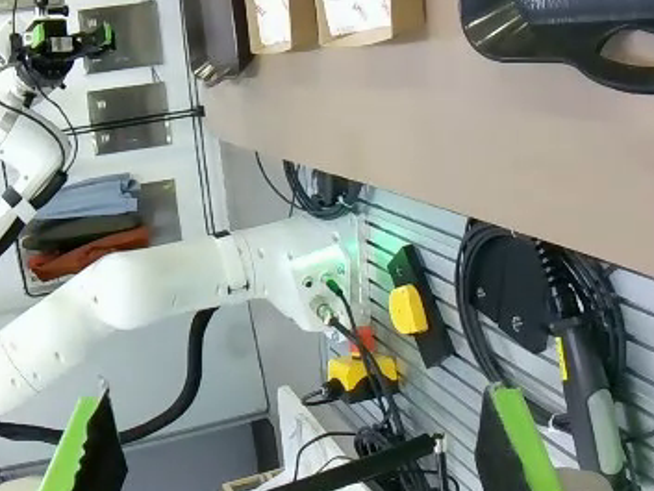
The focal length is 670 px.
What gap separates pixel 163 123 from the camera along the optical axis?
172.15 inches

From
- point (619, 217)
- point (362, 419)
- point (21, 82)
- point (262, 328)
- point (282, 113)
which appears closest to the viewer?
point (619, 217)

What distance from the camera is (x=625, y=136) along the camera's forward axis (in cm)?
31.0

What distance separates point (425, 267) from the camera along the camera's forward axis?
0.830 m

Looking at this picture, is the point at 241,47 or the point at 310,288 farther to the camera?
the point at 310,288

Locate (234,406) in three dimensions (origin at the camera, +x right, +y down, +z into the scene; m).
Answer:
(-0.676, 1.195, 4.846)

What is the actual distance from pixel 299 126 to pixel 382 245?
252 millimetres

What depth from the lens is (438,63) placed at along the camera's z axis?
1.486 ft

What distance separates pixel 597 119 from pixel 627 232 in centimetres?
6.0

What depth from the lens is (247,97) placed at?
2.916 feet

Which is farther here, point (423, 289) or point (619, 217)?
point (423, 289)

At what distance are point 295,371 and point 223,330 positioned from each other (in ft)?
2.898

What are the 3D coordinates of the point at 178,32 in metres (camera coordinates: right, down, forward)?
(-0.983, -1.421, 4.260)

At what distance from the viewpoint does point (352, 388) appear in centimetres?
93.2

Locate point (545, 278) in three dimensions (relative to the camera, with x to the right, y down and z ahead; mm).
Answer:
(195, 31, 579)

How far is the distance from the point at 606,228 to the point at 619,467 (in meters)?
0.271

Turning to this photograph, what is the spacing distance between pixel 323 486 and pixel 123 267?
43.8 centimetres

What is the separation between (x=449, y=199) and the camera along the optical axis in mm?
478

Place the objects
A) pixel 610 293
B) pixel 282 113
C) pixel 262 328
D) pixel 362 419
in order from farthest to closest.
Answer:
pixel 262 328, pixel 362 419, pixel 282 113, pixel 610 293

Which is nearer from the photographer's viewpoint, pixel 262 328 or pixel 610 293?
pixel 610 293

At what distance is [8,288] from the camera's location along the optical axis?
4.115 m

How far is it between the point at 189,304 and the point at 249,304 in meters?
3.800

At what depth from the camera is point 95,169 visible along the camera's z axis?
4300 mm
